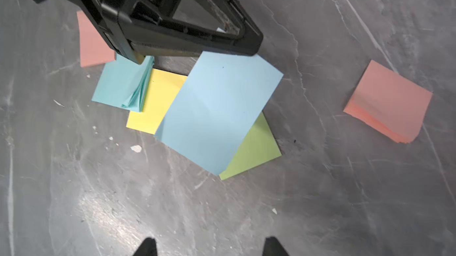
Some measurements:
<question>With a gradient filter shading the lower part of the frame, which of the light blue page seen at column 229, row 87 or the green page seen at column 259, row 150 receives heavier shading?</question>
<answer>the green page</answer>
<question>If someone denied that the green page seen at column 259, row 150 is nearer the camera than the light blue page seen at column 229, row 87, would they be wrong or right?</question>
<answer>right</answer>
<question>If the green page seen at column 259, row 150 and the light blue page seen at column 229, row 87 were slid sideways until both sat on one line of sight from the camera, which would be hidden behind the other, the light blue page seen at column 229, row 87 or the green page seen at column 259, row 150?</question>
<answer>the green page</answer>
